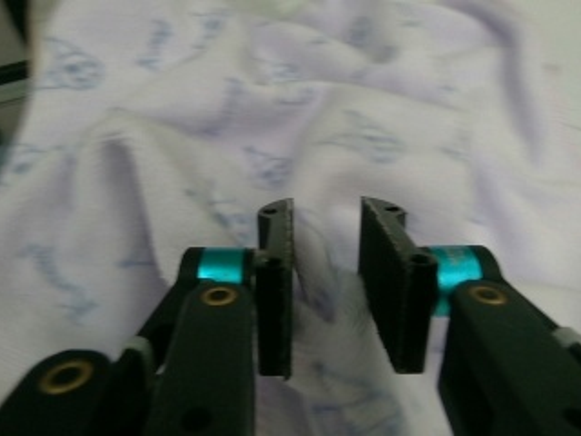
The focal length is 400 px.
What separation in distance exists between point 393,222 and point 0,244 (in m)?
0.128

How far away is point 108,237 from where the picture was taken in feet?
0.458

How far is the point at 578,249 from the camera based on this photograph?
16.3 cm

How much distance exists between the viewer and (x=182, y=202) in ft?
0.437

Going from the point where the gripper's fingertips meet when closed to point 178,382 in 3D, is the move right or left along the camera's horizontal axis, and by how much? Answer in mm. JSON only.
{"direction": "left", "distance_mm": 22}

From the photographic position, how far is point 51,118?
0.171 metres

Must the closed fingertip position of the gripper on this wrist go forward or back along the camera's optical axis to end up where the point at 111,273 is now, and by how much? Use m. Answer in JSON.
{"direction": "forward", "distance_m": 0.025}

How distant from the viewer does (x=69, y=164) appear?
155 millimetres

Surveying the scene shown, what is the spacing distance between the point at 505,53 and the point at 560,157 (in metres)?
0.063

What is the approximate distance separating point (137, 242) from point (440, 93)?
140 millimetres

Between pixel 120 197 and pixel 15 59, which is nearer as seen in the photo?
pixel 120 197

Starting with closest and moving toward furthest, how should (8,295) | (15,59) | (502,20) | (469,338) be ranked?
(469,338), (8,295), (502,20), (15,59)

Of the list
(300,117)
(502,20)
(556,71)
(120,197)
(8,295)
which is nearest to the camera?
(8,295)

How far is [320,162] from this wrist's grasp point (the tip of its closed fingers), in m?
0.041

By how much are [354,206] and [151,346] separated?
89 millimetres

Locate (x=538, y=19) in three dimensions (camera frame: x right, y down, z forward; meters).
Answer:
(0.169, -0.136, 0.269)

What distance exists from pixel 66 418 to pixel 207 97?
0.144 m

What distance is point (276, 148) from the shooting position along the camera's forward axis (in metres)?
0.166

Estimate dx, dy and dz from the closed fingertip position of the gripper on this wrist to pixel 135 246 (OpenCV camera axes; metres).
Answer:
(-0.064, 0.004, 0.029)

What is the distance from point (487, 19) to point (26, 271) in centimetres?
24.5

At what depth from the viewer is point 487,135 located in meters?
0.172

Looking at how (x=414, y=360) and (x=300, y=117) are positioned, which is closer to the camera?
(x=414, y=360)

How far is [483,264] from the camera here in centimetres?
7.8

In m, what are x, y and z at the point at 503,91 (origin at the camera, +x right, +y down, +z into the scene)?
(0.102, -0.061, 0.189)

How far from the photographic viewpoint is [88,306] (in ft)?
0.440

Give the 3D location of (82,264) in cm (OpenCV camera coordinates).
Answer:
(-7.2, 1.6, 13.6)

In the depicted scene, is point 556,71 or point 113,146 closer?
point 113,146
